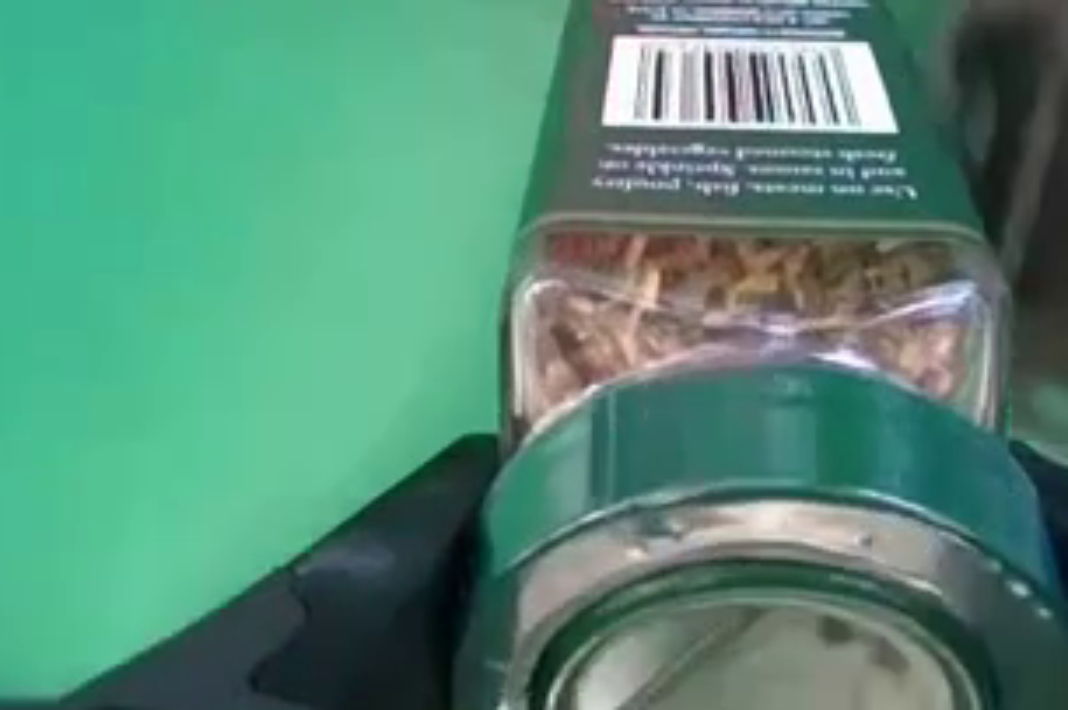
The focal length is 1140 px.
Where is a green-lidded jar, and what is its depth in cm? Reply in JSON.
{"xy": [768, 694], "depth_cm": 7.6}
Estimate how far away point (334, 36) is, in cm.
26.8
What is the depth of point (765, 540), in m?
0.071
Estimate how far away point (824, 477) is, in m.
0.071
